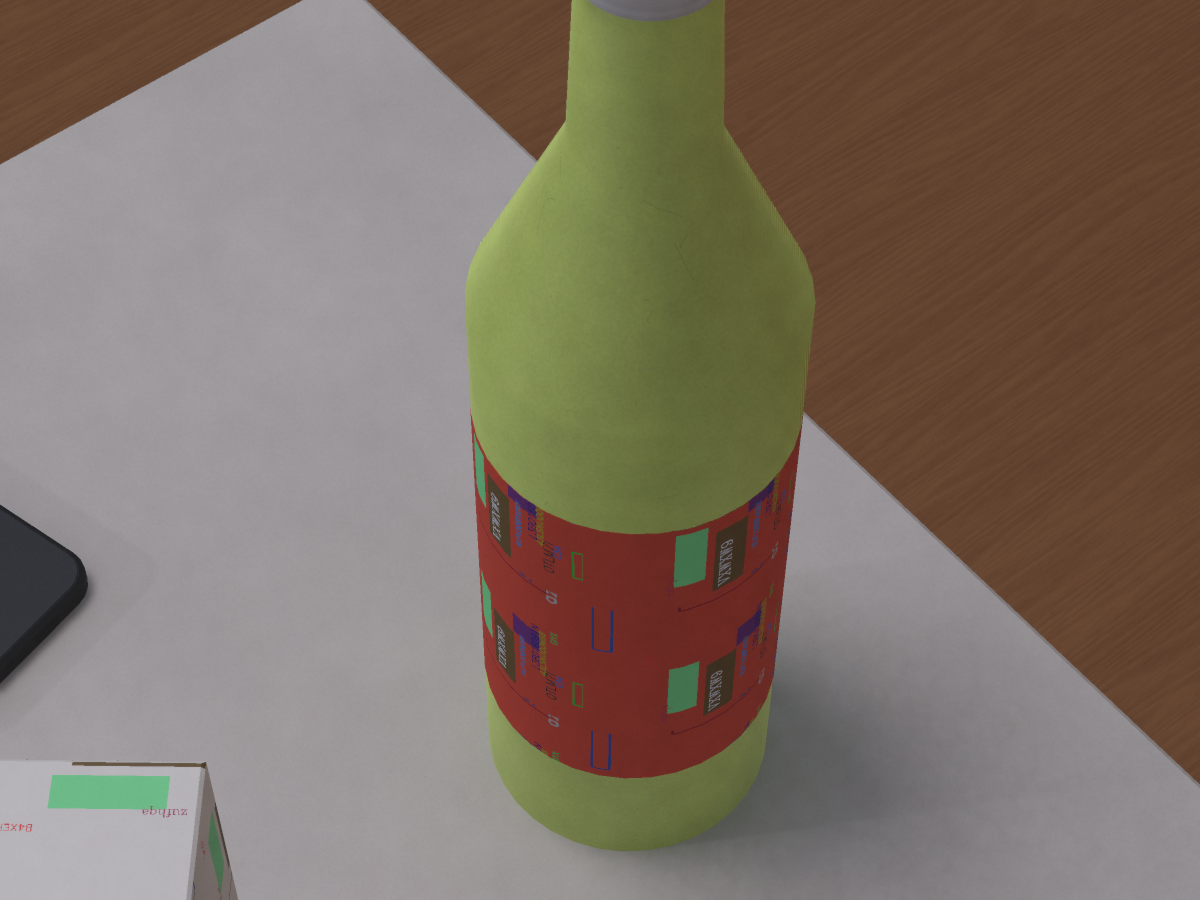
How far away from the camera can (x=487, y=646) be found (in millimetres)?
672

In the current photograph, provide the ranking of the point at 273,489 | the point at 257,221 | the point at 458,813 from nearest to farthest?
1. the point at 458,813
2. the point at 273,489
3. the point at 257,221

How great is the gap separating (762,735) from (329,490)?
154mm

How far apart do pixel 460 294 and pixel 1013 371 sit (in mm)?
1046

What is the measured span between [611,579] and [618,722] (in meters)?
0.06

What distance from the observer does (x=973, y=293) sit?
1.85 m

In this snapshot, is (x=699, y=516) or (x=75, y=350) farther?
(x=75, y=350)

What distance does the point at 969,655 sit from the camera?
741 mm

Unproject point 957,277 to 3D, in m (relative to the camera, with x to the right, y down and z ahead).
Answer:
(0.250, -0.121, 1.859)

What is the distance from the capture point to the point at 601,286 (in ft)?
1.76

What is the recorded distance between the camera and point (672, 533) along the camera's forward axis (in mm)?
585

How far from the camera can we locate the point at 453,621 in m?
0.75

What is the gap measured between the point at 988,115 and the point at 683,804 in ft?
4.36

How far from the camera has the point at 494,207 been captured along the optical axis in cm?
83.7

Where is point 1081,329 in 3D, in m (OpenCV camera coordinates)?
(0.332, -0.083, 1.832)

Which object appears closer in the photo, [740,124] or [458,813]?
[458,813]

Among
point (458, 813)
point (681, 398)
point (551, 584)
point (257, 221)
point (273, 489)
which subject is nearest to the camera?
point (681, 398)

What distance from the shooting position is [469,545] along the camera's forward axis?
2.500 ft

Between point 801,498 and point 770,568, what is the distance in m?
0.15

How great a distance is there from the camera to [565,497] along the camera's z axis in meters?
0.58

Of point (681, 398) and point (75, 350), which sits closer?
point (681, 398)

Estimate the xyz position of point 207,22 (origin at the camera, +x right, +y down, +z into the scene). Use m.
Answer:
(-0.295, -0.321, 2.000)

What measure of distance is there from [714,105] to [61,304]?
1.151ft
